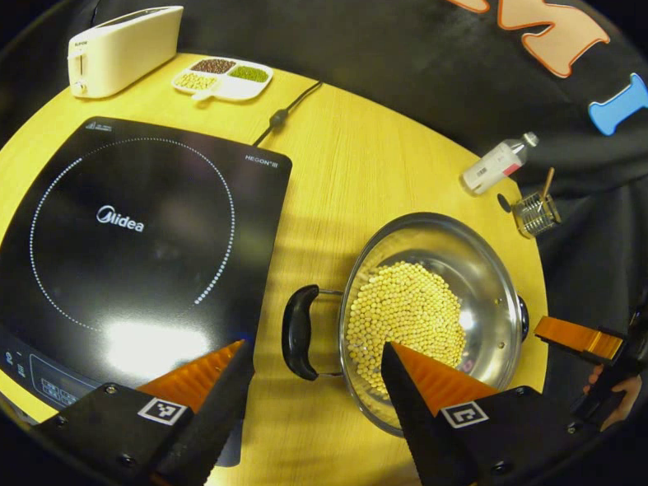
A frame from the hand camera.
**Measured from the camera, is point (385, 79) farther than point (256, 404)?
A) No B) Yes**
B

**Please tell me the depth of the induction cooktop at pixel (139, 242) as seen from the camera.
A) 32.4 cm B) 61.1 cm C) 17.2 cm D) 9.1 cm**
C

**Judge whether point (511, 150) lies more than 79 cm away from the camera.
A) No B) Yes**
A

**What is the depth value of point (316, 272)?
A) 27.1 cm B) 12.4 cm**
A

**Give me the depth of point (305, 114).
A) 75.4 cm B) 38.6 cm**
B

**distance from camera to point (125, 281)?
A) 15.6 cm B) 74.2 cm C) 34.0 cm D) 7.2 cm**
A

